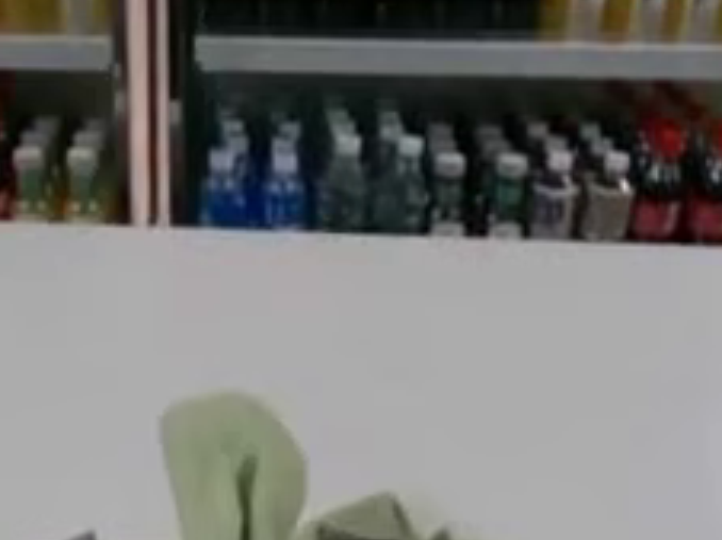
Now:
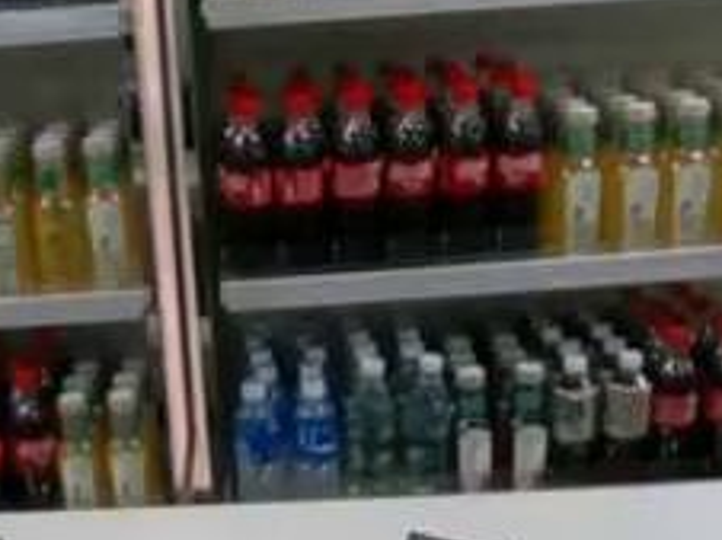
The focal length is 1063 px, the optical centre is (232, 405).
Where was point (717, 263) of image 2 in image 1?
[721, 63]
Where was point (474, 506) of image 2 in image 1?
[455, 252]
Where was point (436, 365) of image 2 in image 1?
[415, 149]
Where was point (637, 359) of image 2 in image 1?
[623, 162]
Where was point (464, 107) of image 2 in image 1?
out of view
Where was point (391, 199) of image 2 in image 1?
out of view
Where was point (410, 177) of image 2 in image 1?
out of view
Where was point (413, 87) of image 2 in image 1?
out of view
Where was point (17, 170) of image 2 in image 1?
out of view
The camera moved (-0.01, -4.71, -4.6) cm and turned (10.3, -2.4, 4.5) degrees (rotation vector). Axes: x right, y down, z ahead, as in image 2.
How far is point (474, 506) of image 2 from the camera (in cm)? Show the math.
Same point in image 1: (455, 252)
Lens distortion: small
Corrected for the turn = (455, 252) rotated by (-10.3, 2.4, -4.5) degrees = (494, 425)
Shift in y = 425 − 506 = -81 px
Pixels from centre = 425 − 405 = 20 px
Depth = (focal length × move down − pixels from centre × move ahead) ÷ shift = (1063 × (-4.71) − 20 × (-4.6)) ÷ (-81) = (-5006.73 − (-92)) ÷ (-81) = -4914.73 ÷ (-81) = 60.7 cm
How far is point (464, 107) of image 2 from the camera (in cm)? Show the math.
Same point in image 1: out of view, so can't triangulate
Depth ≈ 136.2 cm
